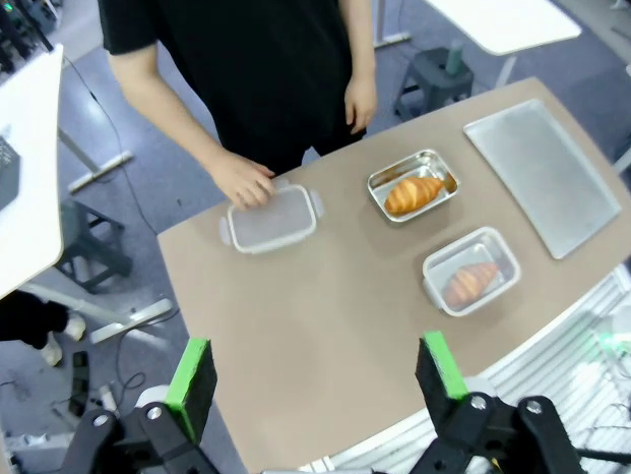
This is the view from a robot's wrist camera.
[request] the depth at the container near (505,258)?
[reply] 69.6 cm.
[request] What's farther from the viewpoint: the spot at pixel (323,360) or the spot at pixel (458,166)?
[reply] The spot at pixel (458,166).
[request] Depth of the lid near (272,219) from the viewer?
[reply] 79.0 cm.
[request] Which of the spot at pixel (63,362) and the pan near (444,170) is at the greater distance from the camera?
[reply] The spot at pixel (63,362).
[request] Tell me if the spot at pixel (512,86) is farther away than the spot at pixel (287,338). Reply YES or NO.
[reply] YES.
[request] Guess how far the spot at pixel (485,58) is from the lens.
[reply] 215.4 cm.
